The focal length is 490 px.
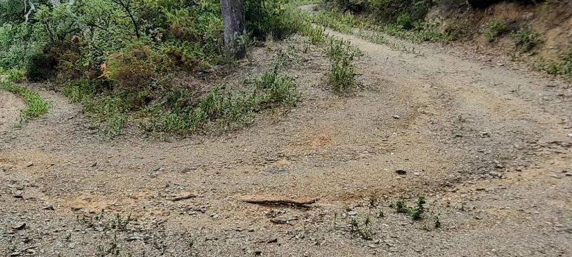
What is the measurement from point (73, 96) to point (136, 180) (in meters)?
6.96

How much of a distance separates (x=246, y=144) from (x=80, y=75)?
8.52m

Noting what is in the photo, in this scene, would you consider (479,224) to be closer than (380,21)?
Yes

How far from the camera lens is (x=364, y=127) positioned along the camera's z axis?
8.24m

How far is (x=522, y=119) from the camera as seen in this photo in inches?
331

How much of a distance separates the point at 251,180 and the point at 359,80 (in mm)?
4851

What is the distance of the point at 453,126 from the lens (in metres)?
8.16

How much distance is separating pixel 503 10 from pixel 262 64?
7656 millimetres

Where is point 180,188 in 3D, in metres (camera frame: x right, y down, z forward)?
(-1.42, 0.77, 6.43)

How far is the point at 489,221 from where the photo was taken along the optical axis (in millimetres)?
5207

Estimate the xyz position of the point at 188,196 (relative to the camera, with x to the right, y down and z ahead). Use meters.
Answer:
(-1.26, 0.83, 6.18)

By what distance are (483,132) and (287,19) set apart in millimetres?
8587

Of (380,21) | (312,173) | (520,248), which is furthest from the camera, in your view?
(380,21)

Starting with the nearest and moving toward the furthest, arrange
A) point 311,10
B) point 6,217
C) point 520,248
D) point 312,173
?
point 520,248 → point 6,217 → point 312,173 → point 311,10

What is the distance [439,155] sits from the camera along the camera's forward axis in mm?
7004

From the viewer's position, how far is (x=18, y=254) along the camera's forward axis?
4.74 meters

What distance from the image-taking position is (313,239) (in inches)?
195

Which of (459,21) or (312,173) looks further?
(459,21)

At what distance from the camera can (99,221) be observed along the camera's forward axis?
5494 mm

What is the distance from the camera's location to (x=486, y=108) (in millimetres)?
9065

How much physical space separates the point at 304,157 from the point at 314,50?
6.54 meters

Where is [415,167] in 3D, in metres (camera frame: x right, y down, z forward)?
(1.64, 0.49, 6.63)

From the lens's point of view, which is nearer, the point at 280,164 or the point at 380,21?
the point at 280,164
